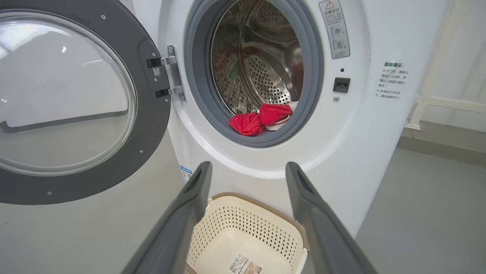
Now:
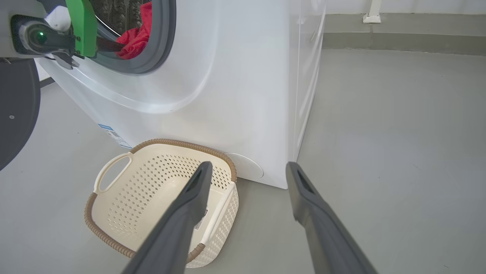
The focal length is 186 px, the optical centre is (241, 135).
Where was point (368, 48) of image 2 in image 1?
[408, 149]
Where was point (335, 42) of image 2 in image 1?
hidden
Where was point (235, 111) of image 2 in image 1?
[325, 191]
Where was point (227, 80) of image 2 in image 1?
[330, 171]
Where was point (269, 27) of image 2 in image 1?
[378, 153]
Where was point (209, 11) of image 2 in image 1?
[333, 130]
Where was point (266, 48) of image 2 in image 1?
[371, 162]
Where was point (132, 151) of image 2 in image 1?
[213, 198]
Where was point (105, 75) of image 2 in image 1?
[216, 136]
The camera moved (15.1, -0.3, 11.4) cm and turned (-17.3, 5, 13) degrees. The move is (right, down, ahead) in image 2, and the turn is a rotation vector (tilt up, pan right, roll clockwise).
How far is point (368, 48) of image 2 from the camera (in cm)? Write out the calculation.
Match in image 1: (408, 149)
Lens distortion: too large to triangulate
Depth by eye: about 72.9 cm
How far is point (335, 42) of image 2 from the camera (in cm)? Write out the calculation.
Match in image 1: hidden, so can't triangulate
Depth by eye: about 75.5 cm
